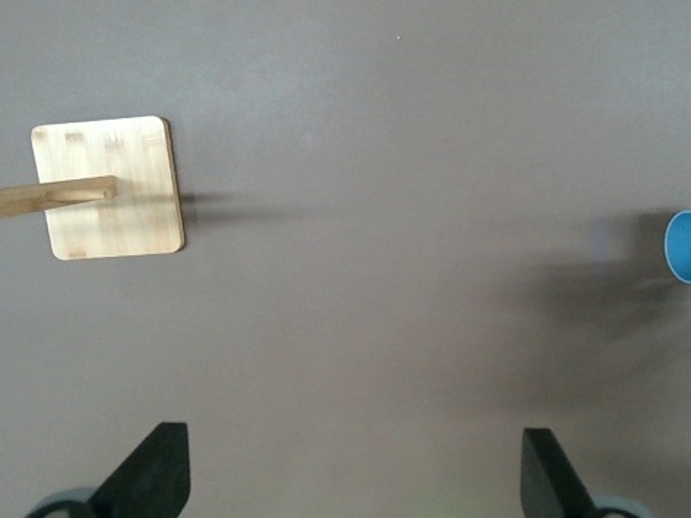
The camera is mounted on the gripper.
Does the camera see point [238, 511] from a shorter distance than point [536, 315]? No.
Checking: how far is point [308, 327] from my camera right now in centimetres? About 69.9 cm.
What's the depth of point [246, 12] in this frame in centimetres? About 63.0 cm.
